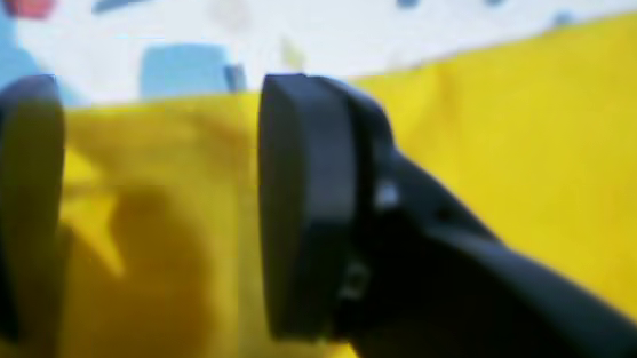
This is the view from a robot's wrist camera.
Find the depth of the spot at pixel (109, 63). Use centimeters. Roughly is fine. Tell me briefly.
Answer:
The spot at pixel (109, 63) has a depth from the camera of 14 centimeters.
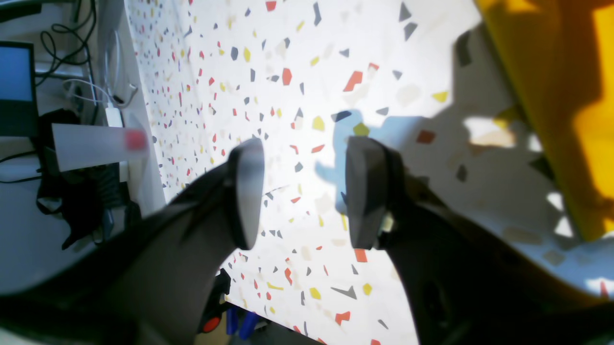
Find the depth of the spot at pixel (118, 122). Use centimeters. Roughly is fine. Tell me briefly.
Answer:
The spot at pixel (118, 122) has a depth from the camera of 64 centimeters.
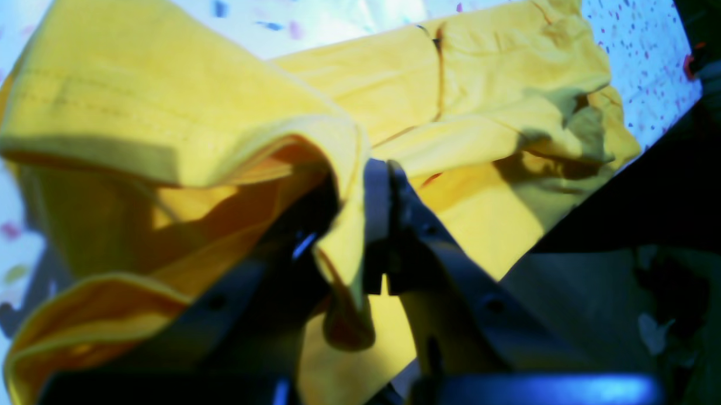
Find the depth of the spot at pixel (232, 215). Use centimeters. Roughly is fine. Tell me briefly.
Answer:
The spot at pixel (232, 215) has a depth from the camera of 16 centimeters.
